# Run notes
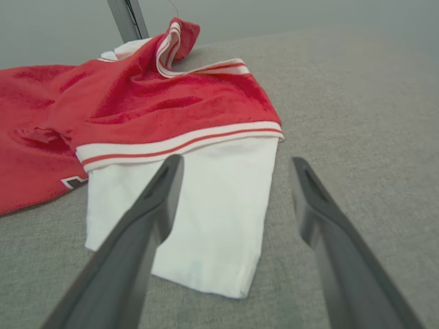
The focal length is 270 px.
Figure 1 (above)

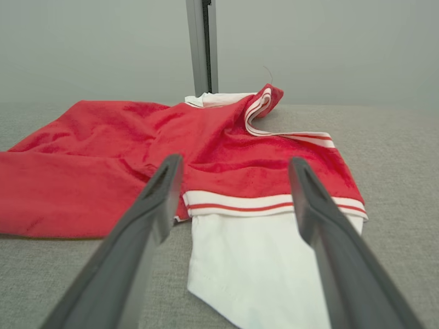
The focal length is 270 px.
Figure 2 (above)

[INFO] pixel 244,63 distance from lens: 65.2 cm
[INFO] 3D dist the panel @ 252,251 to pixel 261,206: 4.1 cm
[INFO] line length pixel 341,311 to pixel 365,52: 67.8 cm
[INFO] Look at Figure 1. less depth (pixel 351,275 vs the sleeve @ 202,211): pixel 351,275
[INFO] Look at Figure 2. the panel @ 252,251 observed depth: 20.0 cm
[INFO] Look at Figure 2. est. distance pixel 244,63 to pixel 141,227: 64.0 cm
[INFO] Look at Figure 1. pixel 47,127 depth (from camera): 23.9 cm
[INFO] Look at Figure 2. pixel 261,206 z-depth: 22.7 cm
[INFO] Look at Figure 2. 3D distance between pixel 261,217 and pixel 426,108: 67.8 cm
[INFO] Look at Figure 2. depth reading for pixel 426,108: 64.1 cm
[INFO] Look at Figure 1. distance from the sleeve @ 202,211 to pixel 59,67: 27.6 cm
